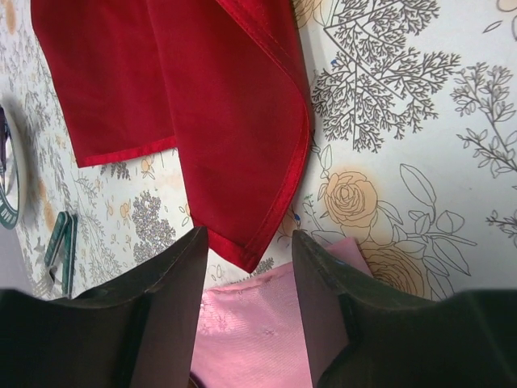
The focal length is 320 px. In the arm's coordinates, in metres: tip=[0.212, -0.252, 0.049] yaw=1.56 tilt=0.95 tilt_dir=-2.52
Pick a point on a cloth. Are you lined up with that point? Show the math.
Cloth: pixel (203, 77)
Spot straight below the gripper: (265, 229)
Offset right in the image ≈ -0.036 m
Offset up in the image ≈ 0.077 m
Image right, in the arm's axes = (cos(yaw), sin(yaw)) = (cos(1.56), sin(1.56)) = (0.011, 1.000)
Image up, in the arm's axes = (-sin(yaw), cos(yaw)) = (-1.000, 0.011)
Move = offset right · image right + offset up · image up = -0.036 · (0.011, 1.000) + 0.077 · (-1.000, 0.011) = (-0.077, -0.035) m
Target = tip + move = (0.212, -0.252) + (-0.077, -0.035) = (0.135, -0.287) m
Length of the move = √((-0.077)² + (-0.035)²) = 0.085 m
Lined up (within 0.02 m)? 0.085 ≥ 0.02, so no
